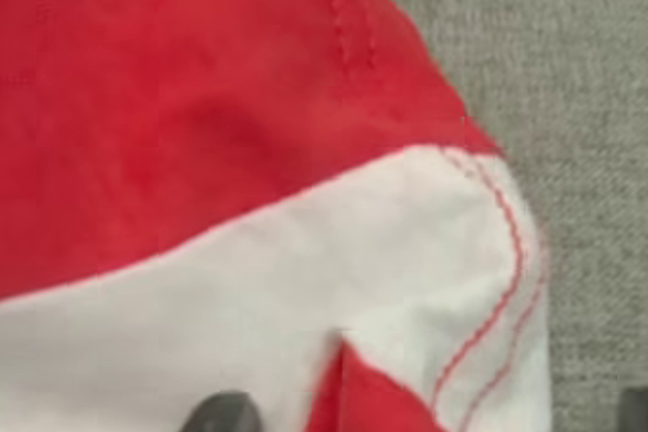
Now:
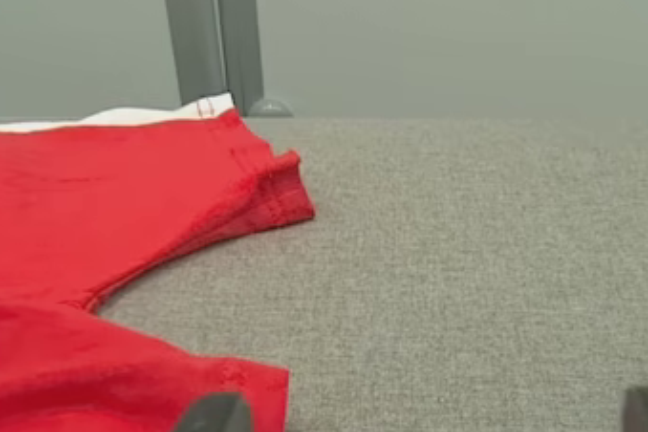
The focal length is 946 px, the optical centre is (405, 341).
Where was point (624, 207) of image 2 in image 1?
out of view
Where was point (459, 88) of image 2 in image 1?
out of view
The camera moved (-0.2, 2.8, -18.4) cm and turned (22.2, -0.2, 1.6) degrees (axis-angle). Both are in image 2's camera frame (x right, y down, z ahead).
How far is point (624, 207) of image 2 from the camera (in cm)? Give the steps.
Match in image 1: out of view, so can't triangulate
Depth by eye ≈ 37.9 cm
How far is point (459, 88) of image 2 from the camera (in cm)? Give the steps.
Match in image 1: out of view, so can't triangulate
Depth by eye ≈ 77.1 cm
